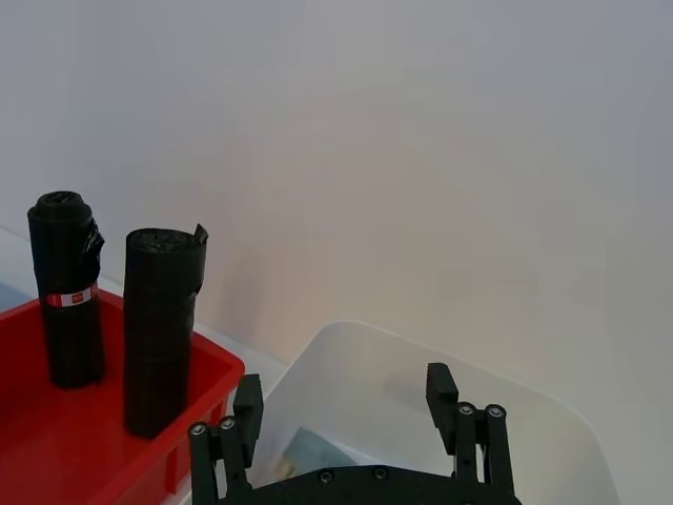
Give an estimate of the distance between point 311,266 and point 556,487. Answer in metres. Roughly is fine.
about 0.25 m
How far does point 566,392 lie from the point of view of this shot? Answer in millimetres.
about 336 mm
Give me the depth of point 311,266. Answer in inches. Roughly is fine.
about 15 in
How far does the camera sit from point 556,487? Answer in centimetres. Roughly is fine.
about 27 cm
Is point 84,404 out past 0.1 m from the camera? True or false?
true
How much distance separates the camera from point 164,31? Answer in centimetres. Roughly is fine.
about 36 cm
